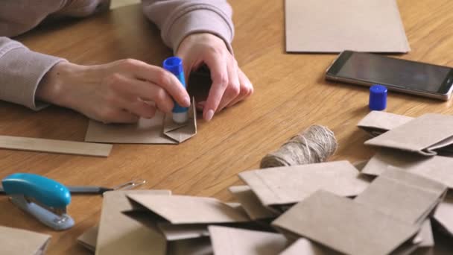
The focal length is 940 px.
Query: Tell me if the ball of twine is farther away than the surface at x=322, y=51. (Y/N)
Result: N.
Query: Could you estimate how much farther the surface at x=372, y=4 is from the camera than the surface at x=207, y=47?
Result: Roughly 0.165 m.
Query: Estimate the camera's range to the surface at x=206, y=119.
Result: About 1.040 m from the camera.
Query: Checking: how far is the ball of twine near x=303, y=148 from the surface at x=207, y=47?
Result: About 0.212 m.
